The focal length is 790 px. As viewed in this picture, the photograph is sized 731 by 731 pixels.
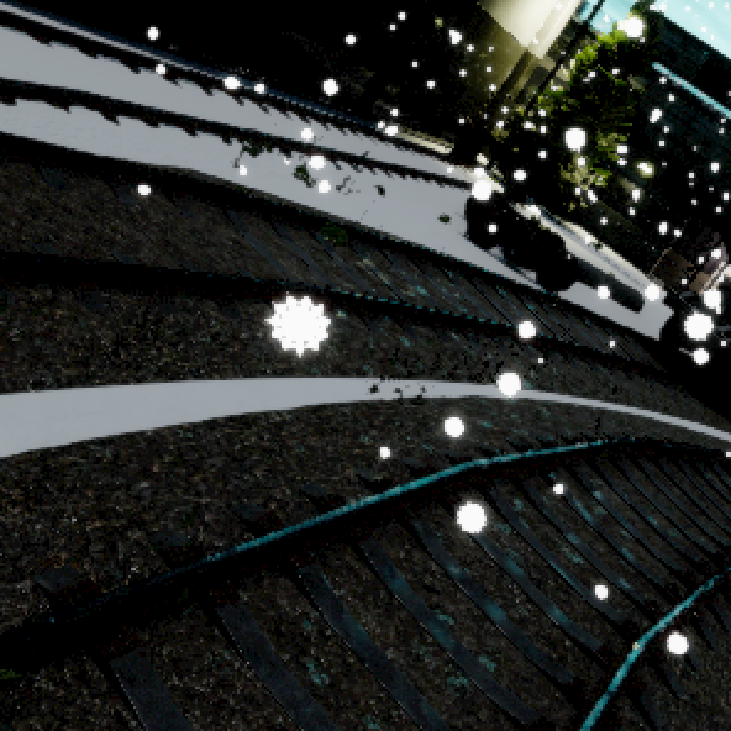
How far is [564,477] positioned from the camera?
29.8 feet

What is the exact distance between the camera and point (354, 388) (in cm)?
836

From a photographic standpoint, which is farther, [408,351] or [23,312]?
[408,351]

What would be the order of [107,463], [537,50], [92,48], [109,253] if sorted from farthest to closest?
[537,50] > [92,48] > [109,253] > [107,463]

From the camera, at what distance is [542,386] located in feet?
38.6

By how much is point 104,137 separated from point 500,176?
25.4 metres

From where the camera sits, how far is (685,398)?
1621 centimetres

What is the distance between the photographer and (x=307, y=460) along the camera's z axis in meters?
6.60

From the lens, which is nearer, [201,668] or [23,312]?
[201,668]

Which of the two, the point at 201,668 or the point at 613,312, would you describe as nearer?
the point at 201,668

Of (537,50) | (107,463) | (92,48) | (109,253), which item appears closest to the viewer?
(107,463)

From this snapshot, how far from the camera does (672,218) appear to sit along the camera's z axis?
3282 cm

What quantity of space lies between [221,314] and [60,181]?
214cm

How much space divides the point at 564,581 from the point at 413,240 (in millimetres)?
8931

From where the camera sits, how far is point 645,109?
107ft

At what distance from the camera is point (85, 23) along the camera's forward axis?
1461 cm

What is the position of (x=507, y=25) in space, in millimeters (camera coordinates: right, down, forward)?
(5389, -13007, 28359)

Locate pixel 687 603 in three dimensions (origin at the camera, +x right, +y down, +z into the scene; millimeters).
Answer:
(3089, 2249, 7426)

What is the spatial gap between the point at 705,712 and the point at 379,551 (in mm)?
3294

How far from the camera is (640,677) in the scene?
6192 mm

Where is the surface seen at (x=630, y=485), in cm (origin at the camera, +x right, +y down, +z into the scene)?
(348, 154, 1009)

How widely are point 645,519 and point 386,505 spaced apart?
4.42m

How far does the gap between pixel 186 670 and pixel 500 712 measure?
6.78 feet
